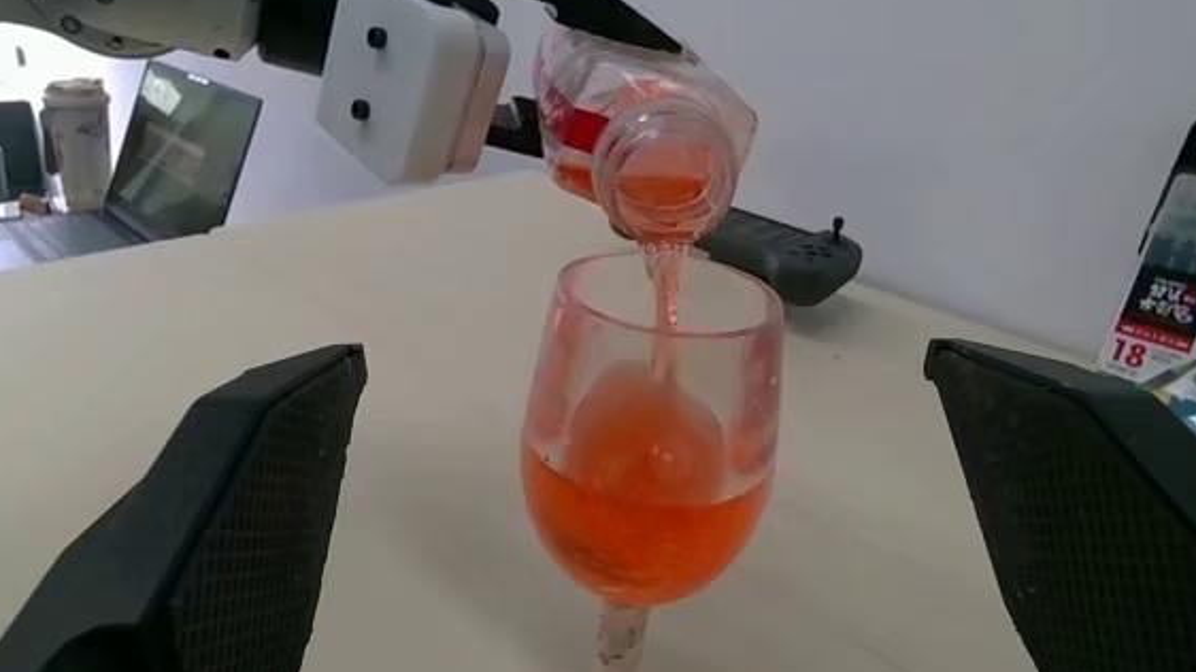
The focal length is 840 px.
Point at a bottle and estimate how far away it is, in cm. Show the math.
Pixel: (648, 137)
Opposite edges: (541, 123), (744, 160)
Apparent size = √((744 - 541)² + (160 - 123)²) = 206 px
Real size ≈ 6.2 cm
Distance from the camera = focal length · real size / apparent size = 840 · 6.2 / 206 = 25.3 cm
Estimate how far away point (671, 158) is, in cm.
23.0
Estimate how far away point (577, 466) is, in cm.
21.2
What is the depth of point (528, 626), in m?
0.326
